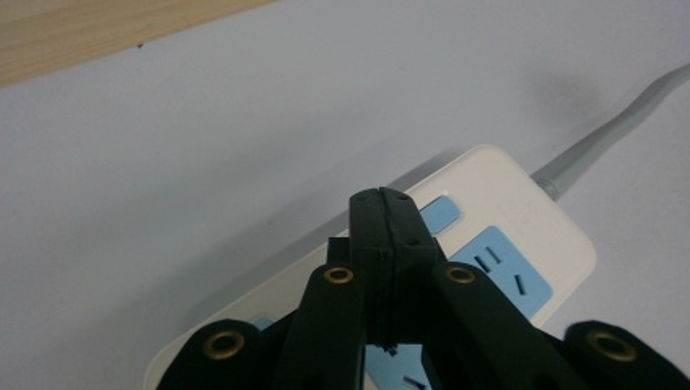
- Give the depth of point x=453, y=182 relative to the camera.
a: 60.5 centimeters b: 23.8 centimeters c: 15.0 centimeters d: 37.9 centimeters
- c: 15.0 centimeters
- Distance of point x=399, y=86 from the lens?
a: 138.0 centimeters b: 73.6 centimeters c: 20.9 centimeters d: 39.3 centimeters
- c: 20.9 centimeters
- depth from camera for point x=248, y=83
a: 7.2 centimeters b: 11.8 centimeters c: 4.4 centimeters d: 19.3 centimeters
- d: 19.3 centimeters
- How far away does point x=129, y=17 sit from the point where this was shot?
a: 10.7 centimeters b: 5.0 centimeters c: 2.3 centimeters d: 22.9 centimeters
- d: 22.9 centimeters
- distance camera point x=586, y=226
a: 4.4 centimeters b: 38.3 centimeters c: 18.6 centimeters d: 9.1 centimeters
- c: 18.6 centimeters
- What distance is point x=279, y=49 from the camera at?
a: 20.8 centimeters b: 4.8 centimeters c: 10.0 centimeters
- a: 20.8 centimeters
